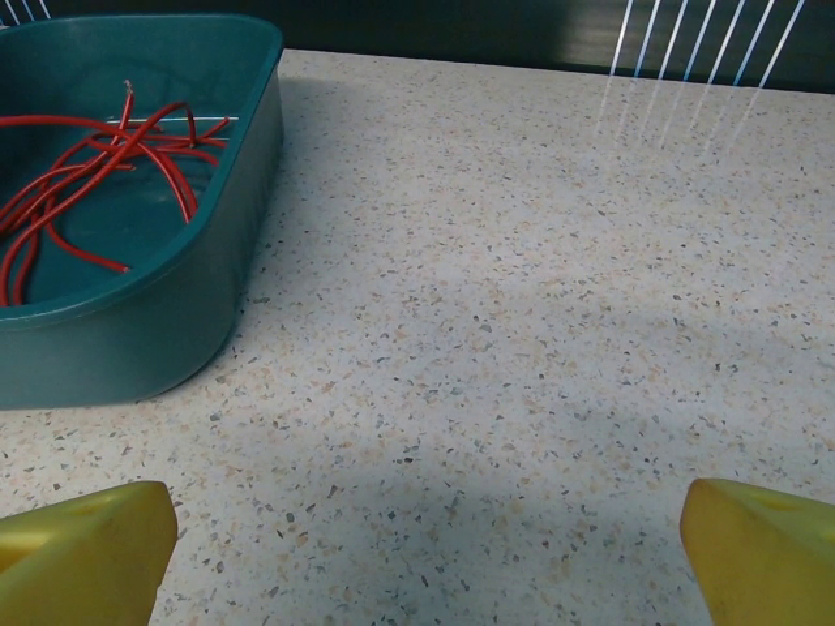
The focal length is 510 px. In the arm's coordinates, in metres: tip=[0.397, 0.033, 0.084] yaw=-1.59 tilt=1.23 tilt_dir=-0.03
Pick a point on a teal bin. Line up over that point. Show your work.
Teal bin: at (99, 335)
Going straight down, the gripper lands at: (422, 617)
Offset right in the picture ≈ -0.097 m
Offset up in the picture ≈ 0.062 m
Picture right, in the arm's axes = (cos(yaw), sin(yaw)) = (cos(-1.59), sin(-1.59)) = (-0.019, -1.000)
Picture up, in the arm's axes = (-sin(yaw), cos(yaw)) = (1.000, -0.019)
Move = offset right × picture right + offset up × picture up = -0.097 × (-0.019, -1.000) + 0.062 × (1.000, -0.019) = (0.064, 0.096) m
Goal = tip + move = (0.397, 0.033) + (0.064, 0.096) = (0.461, 0.129) m
Distance to move = √(0.064² + 0.096²) = 0.115 m
Lined up already (within 0.02 m)? 0.115 ≥ 0.02, so no
